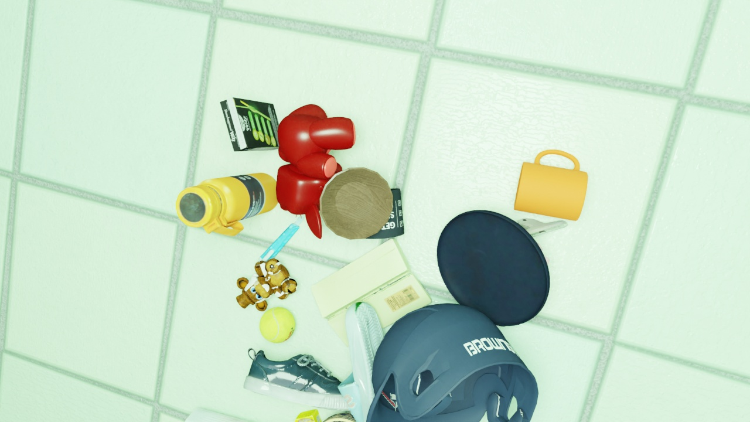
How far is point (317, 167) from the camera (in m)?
0.847
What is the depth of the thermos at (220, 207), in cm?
88.6
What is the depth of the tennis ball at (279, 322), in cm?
99.0
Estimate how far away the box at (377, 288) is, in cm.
95.4
